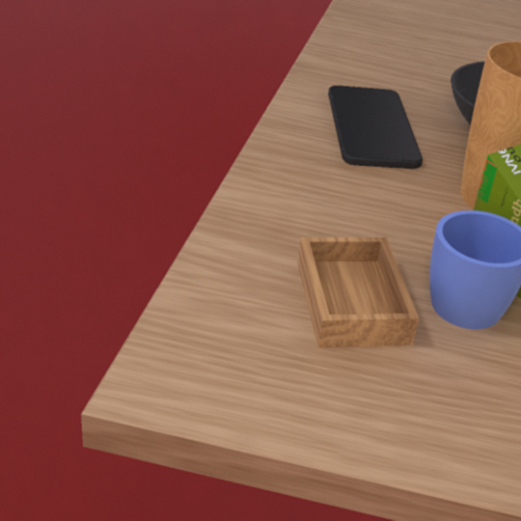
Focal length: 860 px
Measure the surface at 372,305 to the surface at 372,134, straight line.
About 24.1 cm
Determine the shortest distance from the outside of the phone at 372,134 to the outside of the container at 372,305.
About 13.9 cm
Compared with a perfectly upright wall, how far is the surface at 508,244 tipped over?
About 3 degrees
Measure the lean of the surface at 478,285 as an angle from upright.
About 3 degrees
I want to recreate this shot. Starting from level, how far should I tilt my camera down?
About 36 degrees
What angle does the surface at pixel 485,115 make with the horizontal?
About 89 degrees
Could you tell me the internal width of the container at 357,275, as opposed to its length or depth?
About 5.1 cm
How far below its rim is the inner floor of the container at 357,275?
About 1.7 cm
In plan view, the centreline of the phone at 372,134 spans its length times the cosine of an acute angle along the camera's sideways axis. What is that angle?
About 88 degrees
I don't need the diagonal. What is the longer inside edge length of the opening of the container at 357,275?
About 7.9 cm
